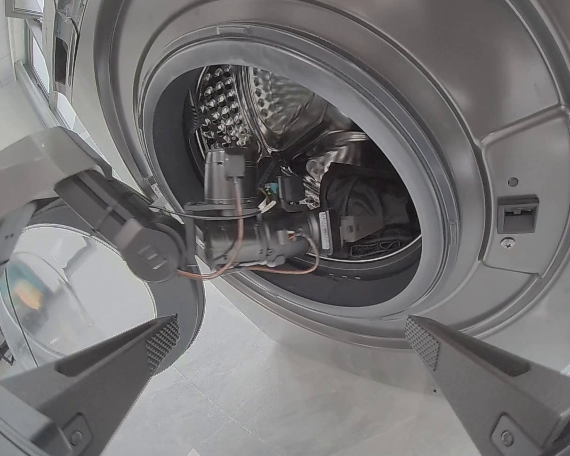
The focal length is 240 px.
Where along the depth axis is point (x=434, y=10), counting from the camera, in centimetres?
5.8 centimetres

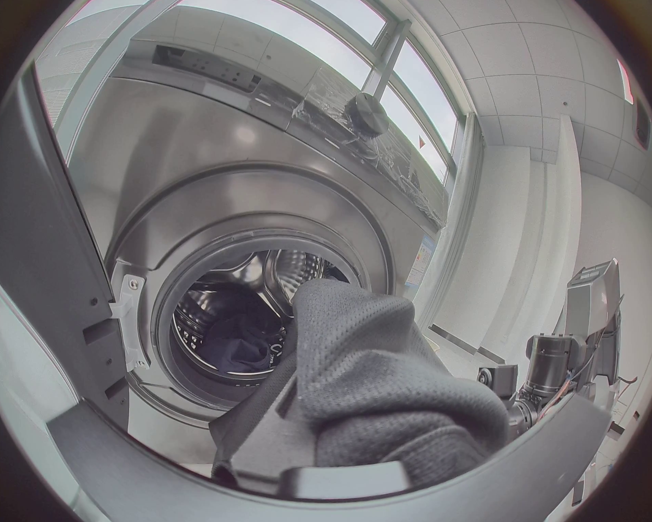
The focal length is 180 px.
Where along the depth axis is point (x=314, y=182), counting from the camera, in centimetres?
18.8 centimetres

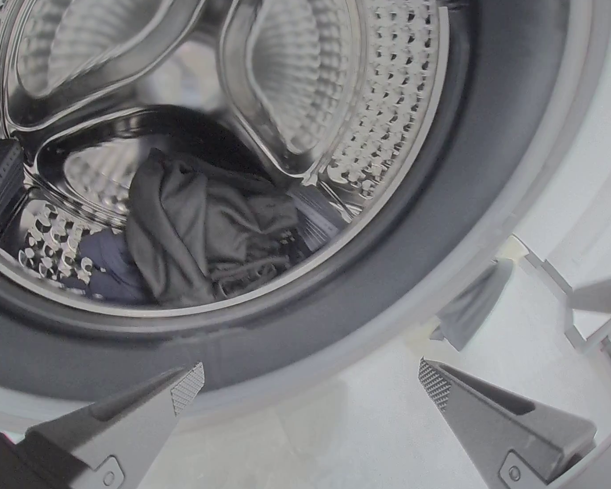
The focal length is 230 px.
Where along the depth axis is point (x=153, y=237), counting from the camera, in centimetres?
16.1 centimetres

